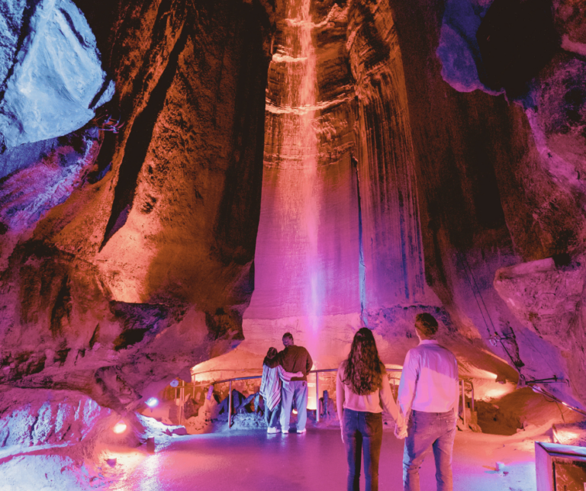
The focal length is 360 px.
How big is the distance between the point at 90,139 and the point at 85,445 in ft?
12.8

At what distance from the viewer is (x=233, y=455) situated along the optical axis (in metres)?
5.00

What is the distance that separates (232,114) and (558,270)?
17.8 ft

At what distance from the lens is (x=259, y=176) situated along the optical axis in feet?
24.6

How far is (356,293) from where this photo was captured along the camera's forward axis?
1184 cm

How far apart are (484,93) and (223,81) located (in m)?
4.20

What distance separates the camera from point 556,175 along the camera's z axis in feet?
11.6

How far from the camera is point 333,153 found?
43.3 feet

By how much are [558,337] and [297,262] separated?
9.56 m

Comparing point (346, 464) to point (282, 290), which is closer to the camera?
point (346, 464)

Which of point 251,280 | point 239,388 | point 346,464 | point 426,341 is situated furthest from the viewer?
point 239,388

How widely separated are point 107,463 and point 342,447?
3180 millimetres

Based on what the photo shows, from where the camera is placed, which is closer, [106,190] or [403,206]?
[106,190]

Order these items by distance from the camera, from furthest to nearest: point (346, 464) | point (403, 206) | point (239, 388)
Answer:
point (239, 388) > point (403, 206) > point (346, 464)

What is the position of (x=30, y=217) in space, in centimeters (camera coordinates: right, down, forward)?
(-235, -25, 326)

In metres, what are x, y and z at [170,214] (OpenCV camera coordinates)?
(-1.82, -0.46, 5.41)

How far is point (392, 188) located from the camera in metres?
9.92

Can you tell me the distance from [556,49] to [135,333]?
18.4 feet

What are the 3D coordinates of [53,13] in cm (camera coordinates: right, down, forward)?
(-164, -159, 249)

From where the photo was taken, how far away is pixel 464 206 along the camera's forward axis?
5672 millimetres

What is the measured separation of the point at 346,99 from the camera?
12.8 m

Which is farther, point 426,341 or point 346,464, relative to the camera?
point 346,464

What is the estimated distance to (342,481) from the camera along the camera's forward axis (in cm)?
388
